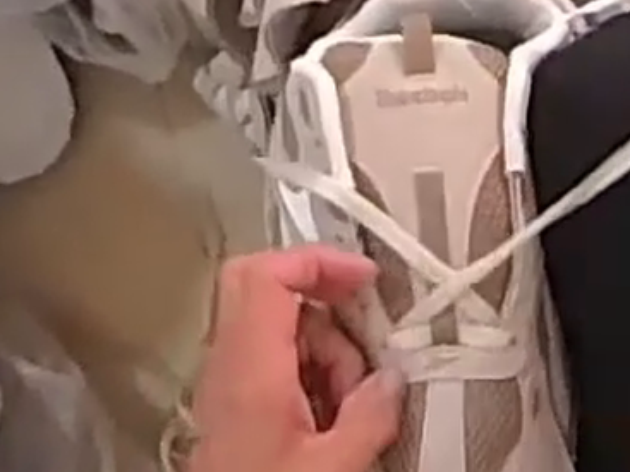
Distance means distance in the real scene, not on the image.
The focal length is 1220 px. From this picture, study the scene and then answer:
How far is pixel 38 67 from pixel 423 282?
526mm

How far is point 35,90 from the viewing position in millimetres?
918

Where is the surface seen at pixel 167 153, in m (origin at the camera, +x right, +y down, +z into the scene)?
(-0.112, -0.062, 0.971)

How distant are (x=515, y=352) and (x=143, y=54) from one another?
0.461m

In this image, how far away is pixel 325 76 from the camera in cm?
47.8

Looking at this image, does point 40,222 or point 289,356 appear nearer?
point 289,356

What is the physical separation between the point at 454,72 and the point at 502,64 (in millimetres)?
21

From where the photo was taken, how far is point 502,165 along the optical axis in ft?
1.530

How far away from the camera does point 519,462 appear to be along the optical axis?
46.9cm

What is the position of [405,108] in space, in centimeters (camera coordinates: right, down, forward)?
(3.5, -4.8, 46.9)

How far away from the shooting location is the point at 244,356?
0.451 meters

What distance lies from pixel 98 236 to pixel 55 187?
0.153 ft

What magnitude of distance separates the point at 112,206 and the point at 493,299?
544 mm

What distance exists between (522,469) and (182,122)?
0.567m

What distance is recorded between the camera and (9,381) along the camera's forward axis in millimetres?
895

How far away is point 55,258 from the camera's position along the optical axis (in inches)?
37.27

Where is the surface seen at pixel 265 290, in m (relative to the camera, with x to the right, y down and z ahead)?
(-0.018, 0.020, 0.451)

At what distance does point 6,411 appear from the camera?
89.7 cm

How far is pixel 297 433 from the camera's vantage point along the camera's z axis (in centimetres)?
43.9
